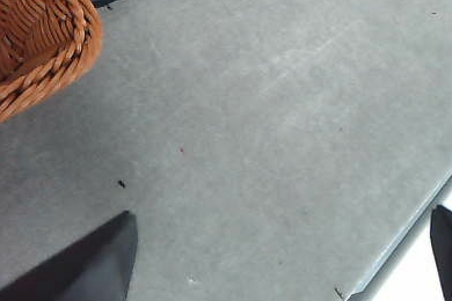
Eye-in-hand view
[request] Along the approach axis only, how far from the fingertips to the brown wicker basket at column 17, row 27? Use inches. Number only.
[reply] 7.8
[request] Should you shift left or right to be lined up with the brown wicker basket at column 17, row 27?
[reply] left
